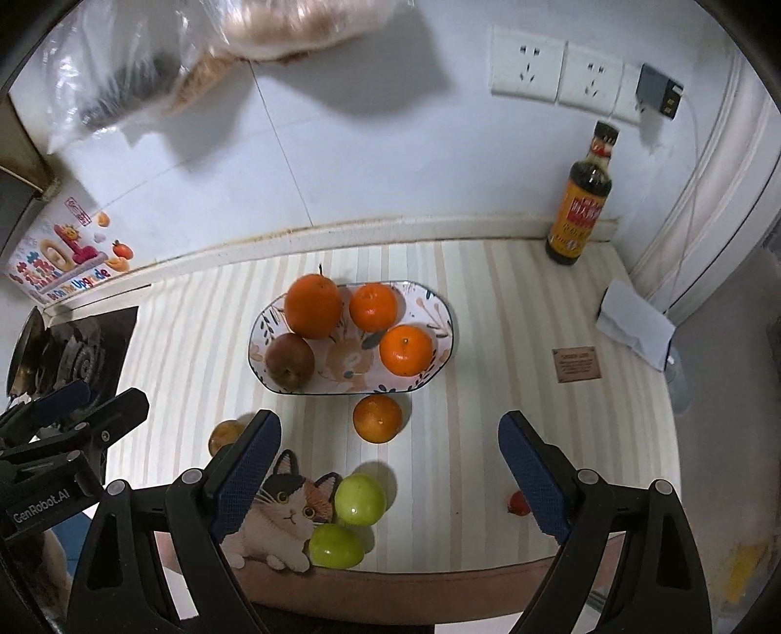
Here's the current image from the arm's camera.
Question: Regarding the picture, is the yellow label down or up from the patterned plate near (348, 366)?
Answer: up

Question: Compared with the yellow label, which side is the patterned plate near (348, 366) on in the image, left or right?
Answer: left

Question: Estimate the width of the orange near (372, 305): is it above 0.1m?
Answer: No

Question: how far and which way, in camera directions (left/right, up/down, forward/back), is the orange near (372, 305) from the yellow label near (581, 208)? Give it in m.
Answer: 0.284 to the left, 0.137 down, 0.043 forward

